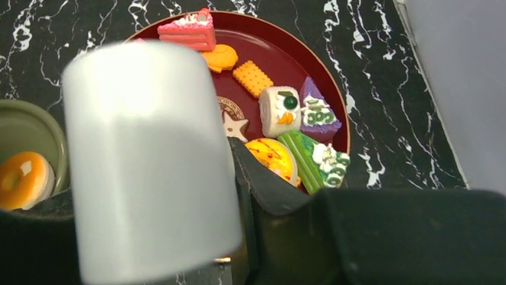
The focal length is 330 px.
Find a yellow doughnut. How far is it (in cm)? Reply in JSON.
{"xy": [21, 185], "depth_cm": 32.3}
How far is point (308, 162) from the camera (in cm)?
33.8
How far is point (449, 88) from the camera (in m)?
0.438
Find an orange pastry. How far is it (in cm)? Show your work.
Location: (221, 58)
Edges: (215, 46), (227, 70)
Span in pixels = sqrt((227 - 215)^2 + (70 - 46)^2) = 27 px
Real span: about 3.4 cm
Distance from the camera = focal length * real span / span in pixels = 330 * 3.4 / 27 = 41.6 cm
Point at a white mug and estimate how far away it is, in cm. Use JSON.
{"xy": [155, 201], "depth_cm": 8.0}
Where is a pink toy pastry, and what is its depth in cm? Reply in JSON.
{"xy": [189, 31], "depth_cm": 40.9}
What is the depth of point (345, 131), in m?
0.374
